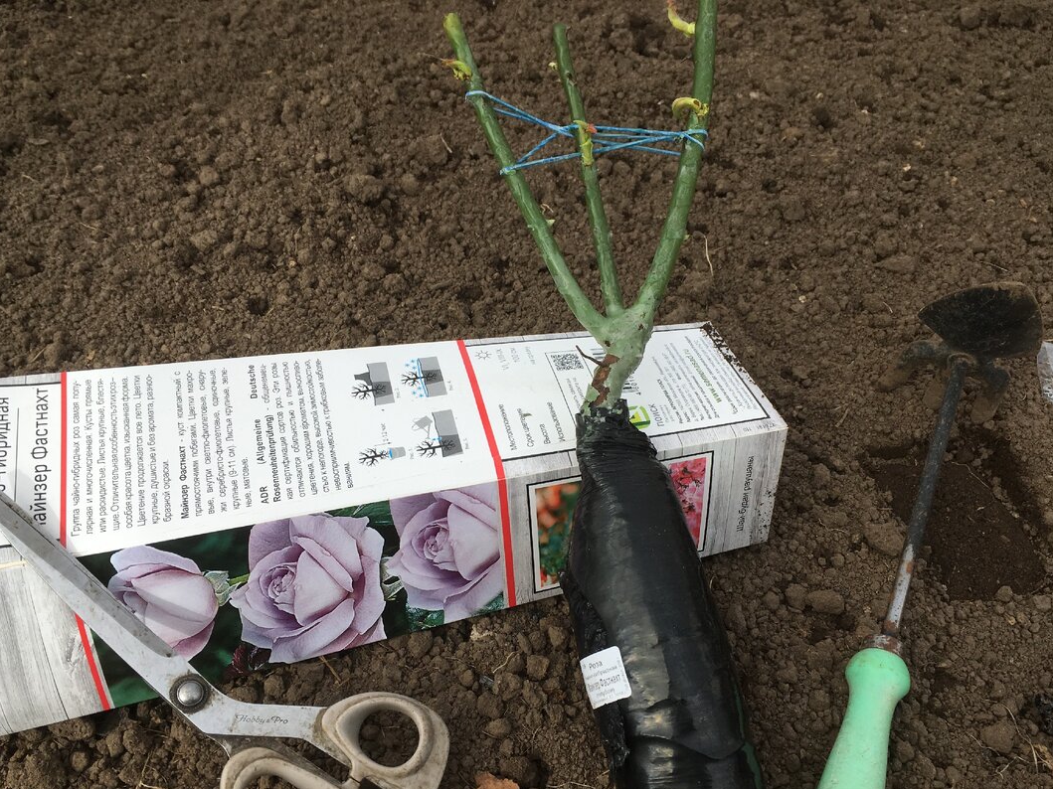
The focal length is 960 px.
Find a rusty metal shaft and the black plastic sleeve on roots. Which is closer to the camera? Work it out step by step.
Rusty metal shaft: pixel (923, 502), depth ≈ 41.1 cm
Black plastic sleeve on roots: pixel (662, 658), depth ≈ 33.6 cm
Comparison: 33.6 < 41.1
Closer to the camera: black plastic sleeve on roots
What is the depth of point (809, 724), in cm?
37.4
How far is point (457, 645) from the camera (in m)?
0.39
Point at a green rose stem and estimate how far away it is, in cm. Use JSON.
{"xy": [589, 180], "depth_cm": 41.1}
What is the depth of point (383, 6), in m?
0.60
